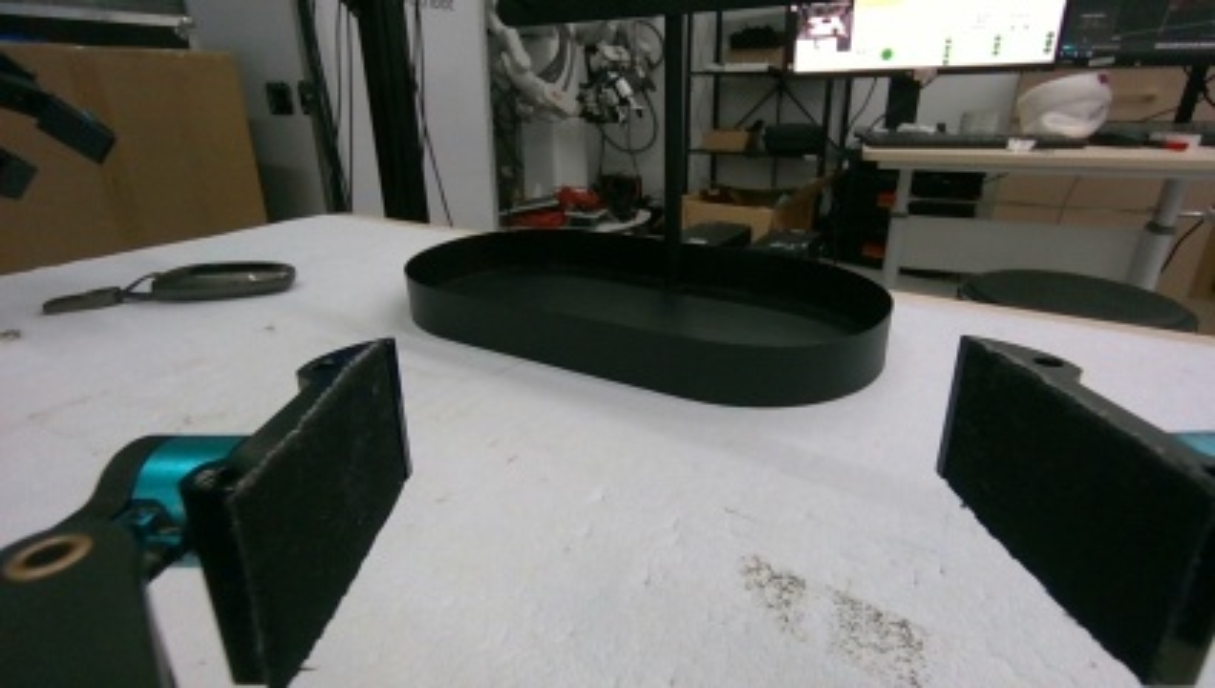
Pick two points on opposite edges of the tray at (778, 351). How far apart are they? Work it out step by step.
True size: about 25.4 cm
Edge pixels: (408, 286), (883, 346)
Size in the image = sqrt((883 - 408)^2 + (346 - 286)^2) = 479 px
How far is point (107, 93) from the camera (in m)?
1.62
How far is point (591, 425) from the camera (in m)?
0.27
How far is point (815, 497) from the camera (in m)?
0.22
